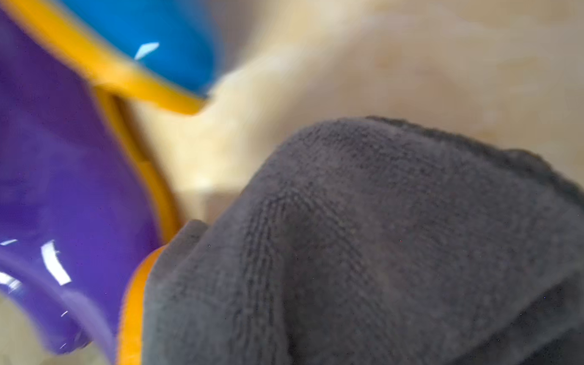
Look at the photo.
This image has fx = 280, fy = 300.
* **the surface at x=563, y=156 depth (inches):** 4.0
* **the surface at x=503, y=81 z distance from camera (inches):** 4.1
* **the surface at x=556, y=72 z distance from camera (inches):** 3.9
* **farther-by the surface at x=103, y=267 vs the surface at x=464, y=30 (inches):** 2.4
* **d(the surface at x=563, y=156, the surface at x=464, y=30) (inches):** 2.1
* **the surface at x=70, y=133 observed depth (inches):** 6.4
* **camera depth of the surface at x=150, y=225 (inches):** 7.0
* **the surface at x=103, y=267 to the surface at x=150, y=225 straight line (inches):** 1.3
